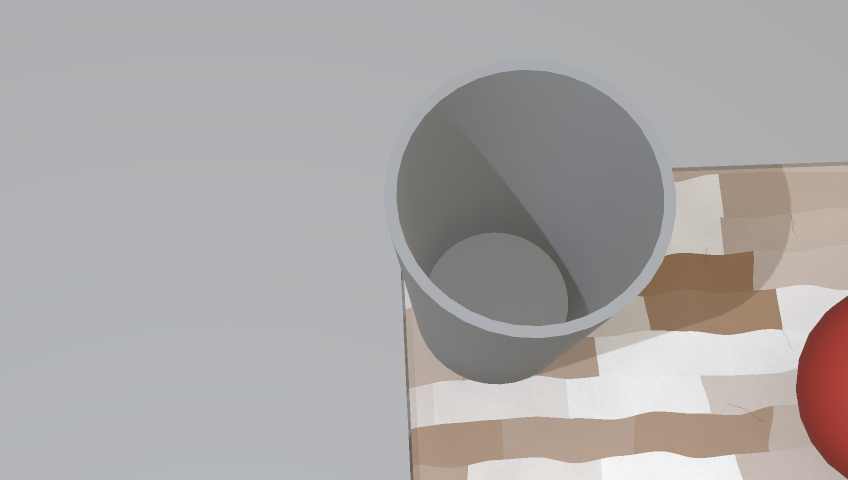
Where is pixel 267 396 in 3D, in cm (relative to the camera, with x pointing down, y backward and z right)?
(13.6, -142.6, -13.6)

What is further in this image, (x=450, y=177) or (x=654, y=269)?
(x=450, y=177)

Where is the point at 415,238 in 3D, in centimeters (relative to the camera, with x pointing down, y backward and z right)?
(0.0, -46.6, -0.2)

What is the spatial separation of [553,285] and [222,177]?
991mm

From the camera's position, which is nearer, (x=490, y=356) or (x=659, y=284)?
(x=490, y=356)

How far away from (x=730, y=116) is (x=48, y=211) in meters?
0.62

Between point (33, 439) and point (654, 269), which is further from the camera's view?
point (33, 439)

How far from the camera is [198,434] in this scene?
4.643ft

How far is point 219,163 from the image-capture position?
1.48 metres

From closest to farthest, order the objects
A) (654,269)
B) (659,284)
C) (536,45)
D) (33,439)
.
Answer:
(654,269)
(659,284)
(33,439)
(536,45)

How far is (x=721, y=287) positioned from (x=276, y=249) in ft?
3.17

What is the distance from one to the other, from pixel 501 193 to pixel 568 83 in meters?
0.08

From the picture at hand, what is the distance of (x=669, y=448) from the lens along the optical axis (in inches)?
19.98

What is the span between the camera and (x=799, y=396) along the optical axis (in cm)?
48.5

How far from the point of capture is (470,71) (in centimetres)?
41.8

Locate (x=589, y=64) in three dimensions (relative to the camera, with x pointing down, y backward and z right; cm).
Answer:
(-16.2, -152.3, 15.3)

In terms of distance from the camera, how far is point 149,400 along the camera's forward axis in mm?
1422

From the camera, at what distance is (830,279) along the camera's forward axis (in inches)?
20.65

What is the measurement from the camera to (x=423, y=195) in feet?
1.50

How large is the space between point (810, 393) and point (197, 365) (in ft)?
3.30

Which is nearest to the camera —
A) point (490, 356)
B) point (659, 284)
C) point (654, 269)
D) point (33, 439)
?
point (654, 269)

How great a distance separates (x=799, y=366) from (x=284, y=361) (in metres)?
0.98

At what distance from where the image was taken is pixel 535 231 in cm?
51.1
